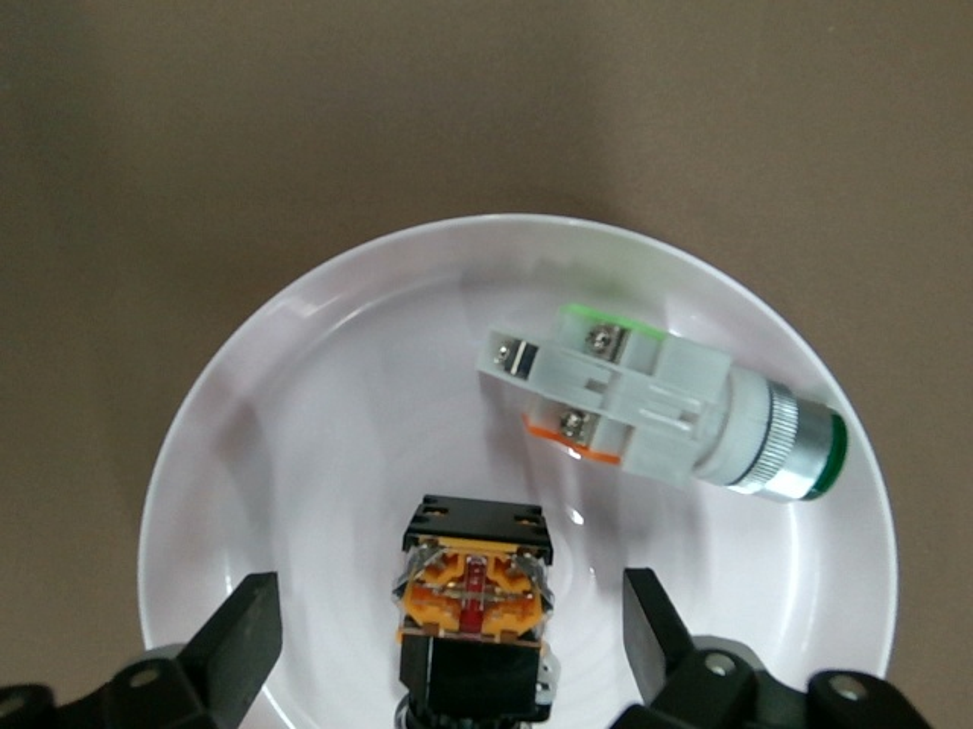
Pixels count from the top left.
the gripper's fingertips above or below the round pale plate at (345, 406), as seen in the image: Below.
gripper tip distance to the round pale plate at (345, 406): 5.8 cm.
